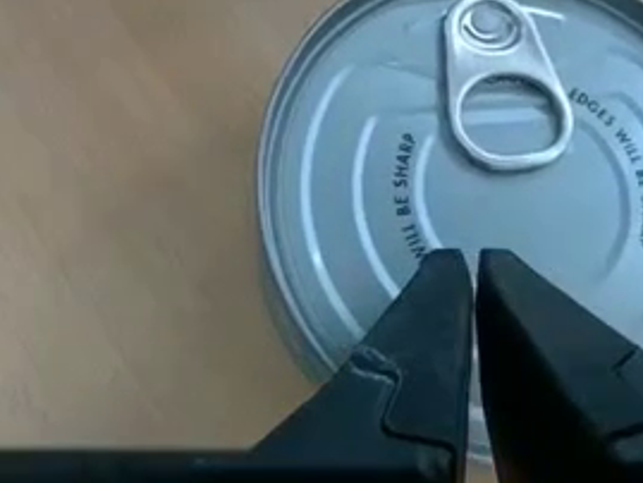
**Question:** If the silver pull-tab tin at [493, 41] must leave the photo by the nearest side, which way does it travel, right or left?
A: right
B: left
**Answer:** A

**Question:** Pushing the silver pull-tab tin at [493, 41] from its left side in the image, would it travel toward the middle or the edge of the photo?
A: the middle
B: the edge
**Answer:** B

